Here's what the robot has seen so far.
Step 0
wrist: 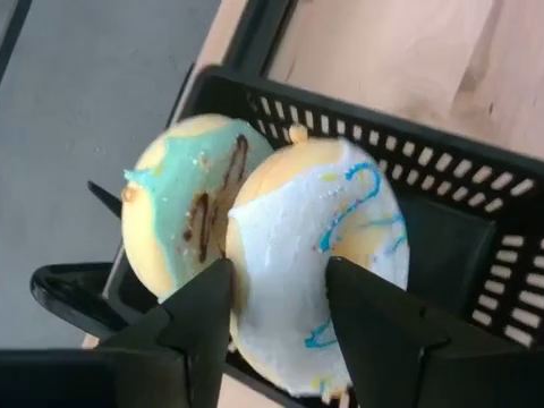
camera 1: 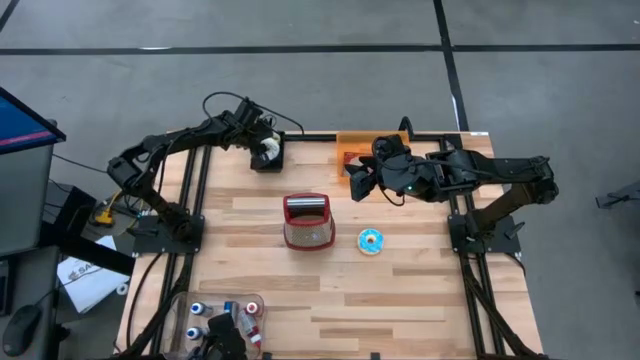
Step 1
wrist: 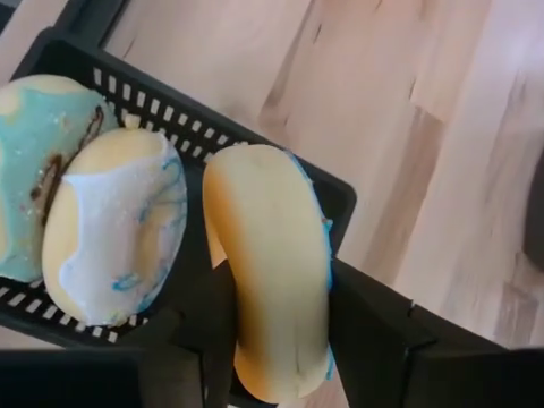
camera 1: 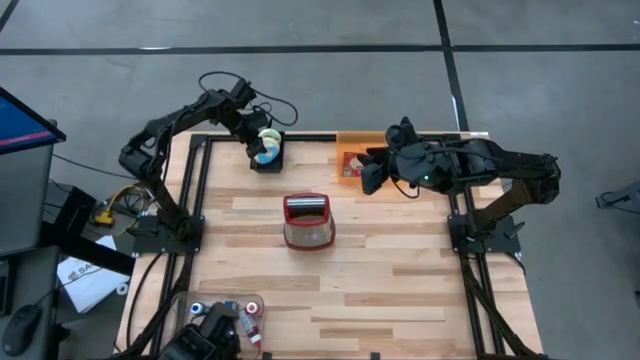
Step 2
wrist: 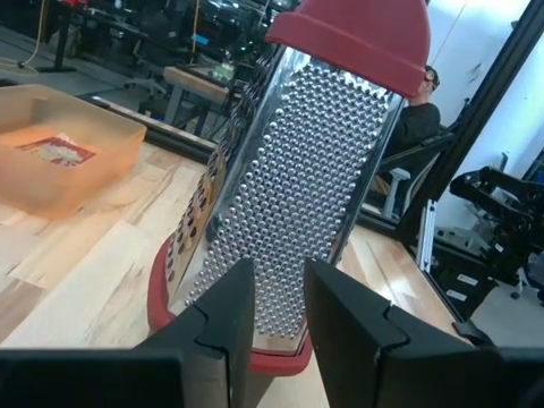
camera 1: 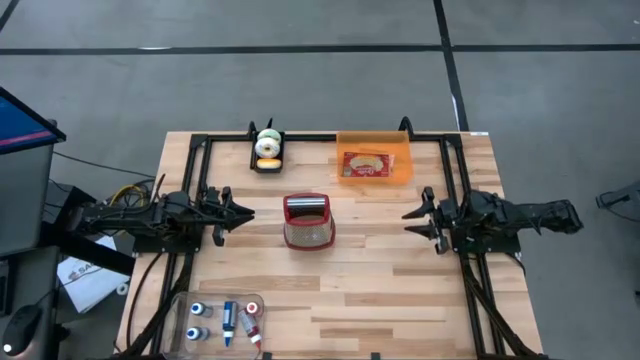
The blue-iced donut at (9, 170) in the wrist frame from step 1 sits 110 mm from the camera.
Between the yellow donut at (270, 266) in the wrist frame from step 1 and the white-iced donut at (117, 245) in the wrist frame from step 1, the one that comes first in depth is the yellow donut.
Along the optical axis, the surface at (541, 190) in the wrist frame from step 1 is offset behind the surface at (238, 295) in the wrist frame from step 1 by 212 mm.
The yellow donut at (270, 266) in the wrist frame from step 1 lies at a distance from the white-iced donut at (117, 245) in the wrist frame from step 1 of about 69 mm.
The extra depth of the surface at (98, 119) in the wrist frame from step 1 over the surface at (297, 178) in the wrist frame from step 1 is 44 mm.
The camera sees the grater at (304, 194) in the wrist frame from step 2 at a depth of 198 mm.
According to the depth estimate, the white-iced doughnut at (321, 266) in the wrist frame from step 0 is 103 mm from the camera.
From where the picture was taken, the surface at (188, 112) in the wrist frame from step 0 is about 151 mm away.
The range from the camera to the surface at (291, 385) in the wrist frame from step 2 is 317 mm.
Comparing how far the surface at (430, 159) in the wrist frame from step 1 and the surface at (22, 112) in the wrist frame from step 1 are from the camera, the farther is the surface at (430, 159) in the wrist frame from step 1.
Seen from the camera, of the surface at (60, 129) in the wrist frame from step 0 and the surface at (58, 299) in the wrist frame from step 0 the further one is the surface at (60, 129) in the wrist frame from step 0.
